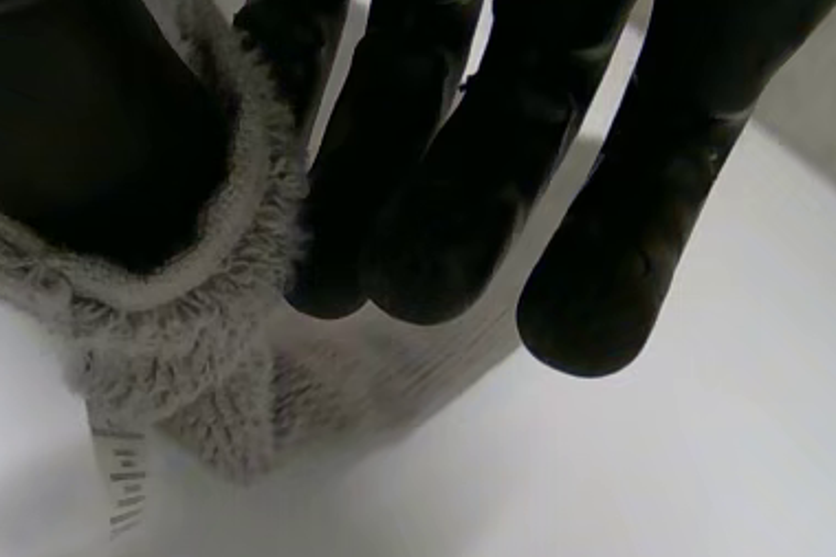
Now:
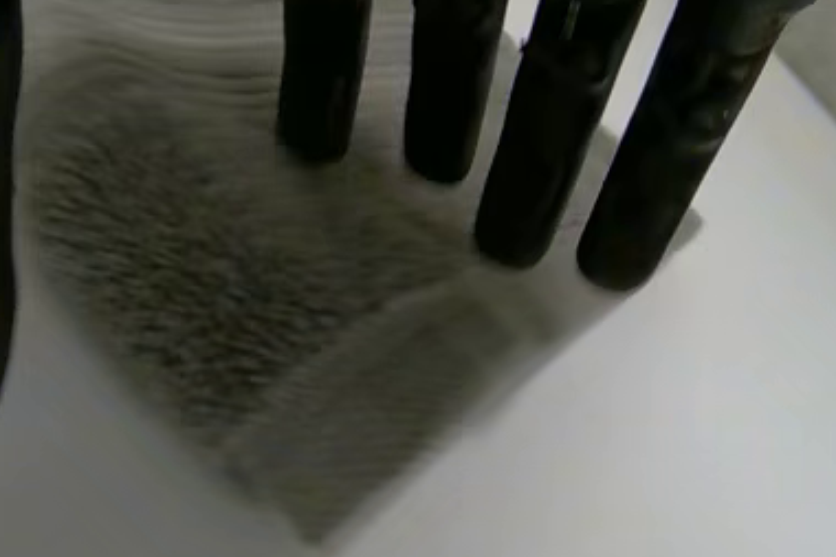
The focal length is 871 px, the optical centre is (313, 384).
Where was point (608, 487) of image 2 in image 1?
out of view
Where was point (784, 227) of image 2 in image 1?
out of view
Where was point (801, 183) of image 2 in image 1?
out of view
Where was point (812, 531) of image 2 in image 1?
out of view
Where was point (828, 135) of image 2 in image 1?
out of view
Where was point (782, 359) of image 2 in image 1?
out of view
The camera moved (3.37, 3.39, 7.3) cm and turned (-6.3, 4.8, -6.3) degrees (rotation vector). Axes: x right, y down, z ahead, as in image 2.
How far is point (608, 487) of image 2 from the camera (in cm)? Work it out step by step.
In image 1: out of view, so can't triangulate
Estimated depth ≈ 30.7 cm
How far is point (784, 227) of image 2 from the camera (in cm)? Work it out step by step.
In image 1: out of view, so can't triangulate
Estimated depth ≈ 42.6 cm
